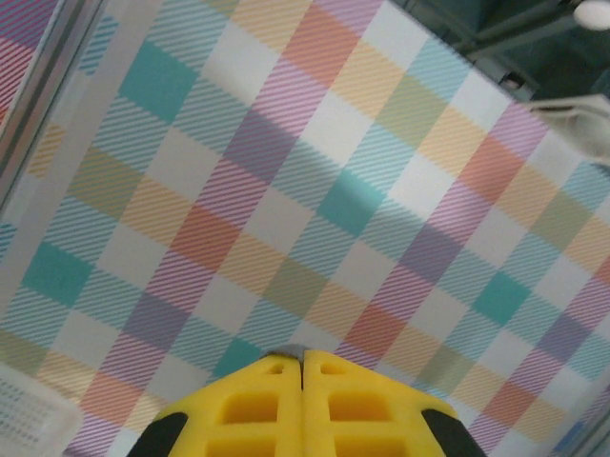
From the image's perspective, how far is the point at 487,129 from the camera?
2.011ft

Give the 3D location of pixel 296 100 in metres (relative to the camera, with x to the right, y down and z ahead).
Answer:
(-0.004, -0.198, 0.573)

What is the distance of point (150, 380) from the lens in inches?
26.23

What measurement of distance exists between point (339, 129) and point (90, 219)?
0.419 metres

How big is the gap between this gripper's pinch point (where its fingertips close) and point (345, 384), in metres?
0.020

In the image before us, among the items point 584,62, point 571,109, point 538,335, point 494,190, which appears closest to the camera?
point 494,190

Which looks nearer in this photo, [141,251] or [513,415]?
[141,251]

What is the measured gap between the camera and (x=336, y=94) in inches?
22.69

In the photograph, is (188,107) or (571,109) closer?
(188,107)

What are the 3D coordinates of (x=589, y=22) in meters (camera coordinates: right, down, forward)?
(1.758, -1.259, 2.253)

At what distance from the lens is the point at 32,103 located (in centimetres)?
52.4

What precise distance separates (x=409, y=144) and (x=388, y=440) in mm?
599

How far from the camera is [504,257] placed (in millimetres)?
675

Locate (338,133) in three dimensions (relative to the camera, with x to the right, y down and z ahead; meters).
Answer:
(0.062, -0.152, 0.592)

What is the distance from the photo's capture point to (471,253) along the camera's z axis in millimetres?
667

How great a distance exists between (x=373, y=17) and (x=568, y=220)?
0.494m

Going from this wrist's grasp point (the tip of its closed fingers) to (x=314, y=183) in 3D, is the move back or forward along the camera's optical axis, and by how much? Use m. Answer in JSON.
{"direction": "forward", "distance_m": 0.515}

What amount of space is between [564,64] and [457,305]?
366.8 centimetres

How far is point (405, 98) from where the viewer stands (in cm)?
58.8

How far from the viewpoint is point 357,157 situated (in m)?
0.605

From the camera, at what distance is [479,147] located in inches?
24.36

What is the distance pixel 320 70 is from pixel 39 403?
70.5cm

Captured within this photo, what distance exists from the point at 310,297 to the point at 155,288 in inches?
10.34

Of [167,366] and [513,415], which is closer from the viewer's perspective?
[167,366]

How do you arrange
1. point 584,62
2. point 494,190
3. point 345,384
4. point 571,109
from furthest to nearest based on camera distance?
point 584,62, point 571,109, point 494,190, point 345,384

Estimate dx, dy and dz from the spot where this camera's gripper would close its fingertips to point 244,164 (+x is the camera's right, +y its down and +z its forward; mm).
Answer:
(-87, -138, 497)

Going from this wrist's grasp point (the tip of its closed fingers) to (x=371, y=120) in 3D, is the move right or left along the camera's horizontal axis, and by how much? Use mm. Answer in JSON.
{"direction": "right", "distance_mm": 113}
